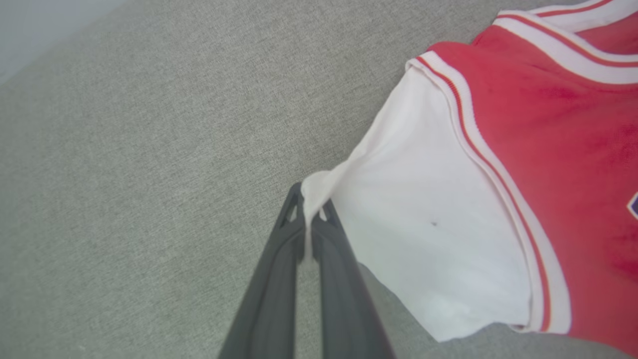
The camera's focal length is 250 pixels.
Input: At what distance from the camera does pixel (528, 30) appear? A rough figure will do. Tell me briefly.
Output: Roughly 15 cm.
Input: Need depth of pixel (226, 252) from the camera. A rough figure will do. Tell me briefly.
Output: Roughly 15 cm from the viewpoint.
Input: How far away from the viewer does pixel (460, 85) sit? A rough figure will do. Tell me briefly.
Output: I'd say 14 cm.
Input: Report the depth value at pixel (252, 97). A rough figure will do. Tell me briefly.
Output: 17 cm, roughly.
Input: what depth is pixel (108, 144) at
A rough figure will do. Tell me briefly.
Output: Roughly 18 cm.
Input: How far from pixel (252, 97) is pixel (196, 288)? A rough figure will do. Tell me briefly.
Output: Straight line: 13 cm.
